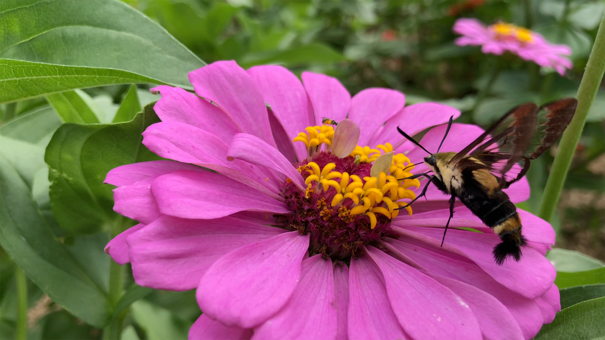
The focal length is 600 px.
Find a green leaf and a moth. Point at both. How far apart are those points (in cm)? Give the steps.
Green leaf: at (90, 169), depth ~ 14.3 cm
Moth: at (497, 167), depth ~ 12.1 cm
Difference across the image ~ 8.9 cm
Depth difference = 14.3 - 12.1 = 2.2 cm
Straight-line distance = sqrt(difference across the image**2 + depth difference**2) = sqrt(8.9**2 + 2.2**2) = 9.2 cm
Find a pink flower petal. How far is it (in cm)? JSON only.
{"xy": [480, 253], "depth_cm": 13.7}
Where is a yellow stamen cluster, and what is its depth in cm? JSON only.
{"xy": [364, 189], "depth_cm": 14.2}
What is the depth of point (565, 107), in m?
0.121
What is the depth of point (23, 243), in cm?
13.8
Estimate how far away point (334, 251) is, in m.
0.141
